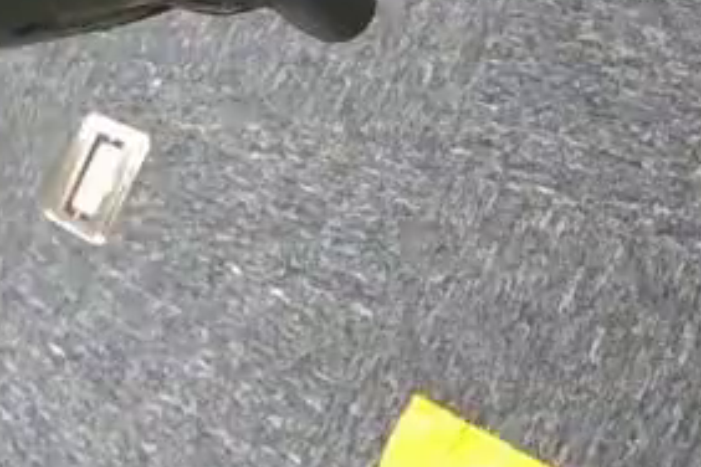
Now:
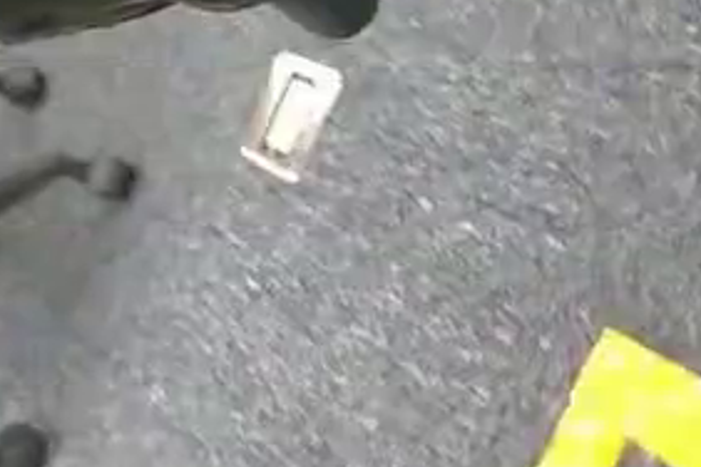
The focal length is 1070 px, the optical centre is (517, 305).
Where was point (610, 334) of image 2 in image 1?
[418, 400]
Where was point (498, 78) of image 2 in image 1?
[308, 146]
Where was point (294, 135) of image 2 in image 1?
[100, 198]
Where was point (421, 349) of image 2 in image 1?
[231, 415]
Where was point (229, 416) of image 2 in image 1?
out of view
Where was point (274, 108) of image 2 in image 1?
[80, 170]
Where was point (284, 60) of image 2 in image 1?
[92, 122]
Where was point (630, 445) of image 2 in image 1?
out of view
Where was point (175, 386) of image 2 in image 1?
out of view
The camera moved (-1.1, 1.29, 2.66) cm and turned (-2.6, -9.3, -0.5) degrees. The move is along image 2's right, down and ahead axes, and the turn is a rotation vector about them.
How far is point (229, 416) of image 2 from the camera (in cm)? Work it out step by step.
Match in image 1: out of view, so can't triangulate
Estimated depth ≈ 101.0 cm
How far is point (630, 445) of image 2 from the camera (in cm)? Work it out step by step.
Match in image 1: out of view, so can't triangulate
Estimated depth ≈ 69.2 cm
